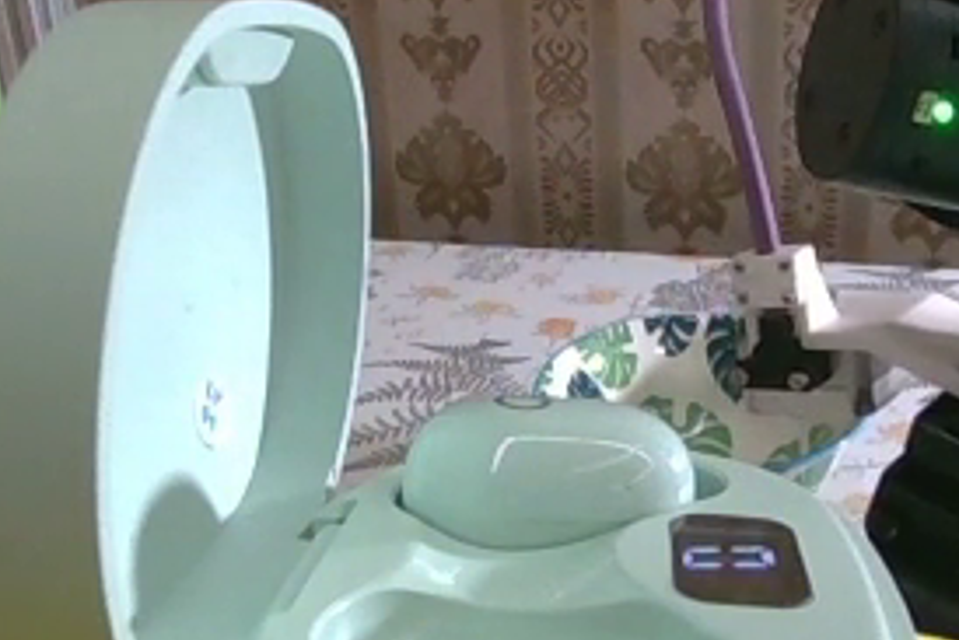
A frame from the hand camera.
the lid @ (106, 155) / the seated mint earbud @ (502, 470) distance: 3.7 cm
the lid @ (106, 155) camera depth: 8.0 cm
the seated mint earbud @ (502, 470) span: 2.1 cm
the seated mint earbud @ (502, 470) depth (from camera): 10.0 cm
